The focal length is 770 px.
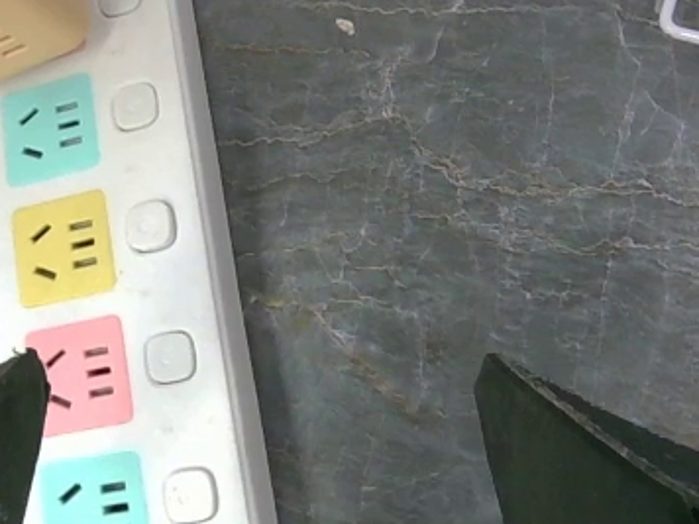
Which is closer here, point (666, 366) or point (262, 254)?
point (666, 366)

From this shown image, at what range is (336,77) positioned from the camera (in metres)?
0.27

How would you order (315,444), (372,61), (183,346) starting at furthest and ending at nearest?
(372,61), (315,444), (183,346)

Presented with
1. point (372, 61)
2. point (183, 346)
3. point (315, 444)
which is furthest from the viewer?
point (372, 61)

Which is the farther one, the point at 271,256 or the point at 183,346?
the point at 271,256

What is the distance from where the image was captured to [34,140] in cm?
24.9

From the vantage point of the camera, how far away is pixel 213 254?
0.24m

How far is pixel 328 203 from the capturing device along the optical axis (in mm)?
264

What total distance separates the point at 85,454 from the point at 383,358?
9.9 cm

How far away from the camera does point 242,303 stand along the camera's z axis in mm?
261

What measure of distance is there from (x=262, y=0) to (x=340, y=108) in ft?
0.17

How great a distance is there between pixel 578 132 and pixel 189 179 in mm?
126

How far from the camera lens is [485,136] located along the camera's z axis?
10.27 inches

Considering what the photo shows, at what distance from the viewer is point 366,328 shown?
255 millimetres

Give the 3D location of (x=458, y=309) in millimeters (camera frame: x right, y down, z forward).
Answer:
(35, 15, 252)

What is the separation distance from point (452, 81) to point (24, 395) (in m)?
0.18

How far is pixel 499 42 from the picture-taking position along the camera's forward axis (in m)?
0.27

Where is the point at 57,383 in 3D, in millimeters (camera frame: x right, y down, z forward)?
(-92, 38, 233)

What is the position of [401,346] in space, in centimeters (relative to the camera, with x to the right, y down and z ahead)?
(1.6, 2.7, 25.2)

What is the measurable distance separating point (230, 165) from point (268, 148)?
1.5 cm

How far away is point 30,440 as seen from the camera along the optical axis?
0.14 m

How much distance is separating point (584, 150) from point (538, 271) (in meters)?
0.04

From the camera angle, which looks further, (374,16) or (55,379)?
(374,16)
